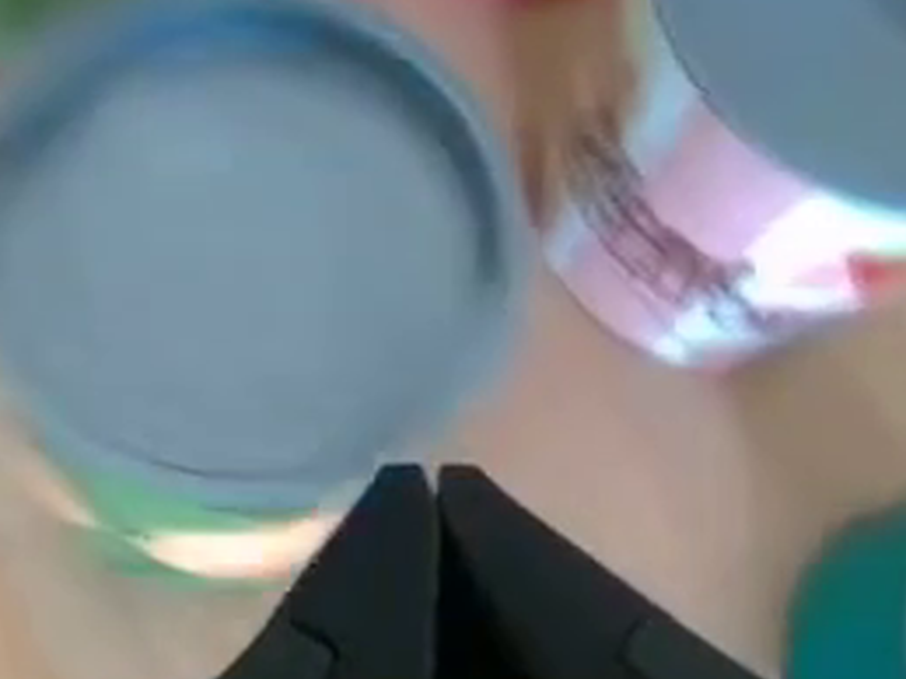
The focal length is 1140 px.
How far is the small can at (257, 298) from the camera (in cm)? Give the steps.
Actual size: about 6.0 cm
Endpoints: (23, 58), (404, 449)
Size in the image = sqrt((404 - 23)^2 + (449 - 58)^2) = 546 px
Distance = focal length * actual size / size in the image = 1140 * 6.0 / 546 = 12.5 cm
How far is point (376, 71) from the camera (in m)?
0.137
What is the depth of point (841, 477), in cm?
18.7
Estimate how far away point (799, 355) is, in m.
0.194
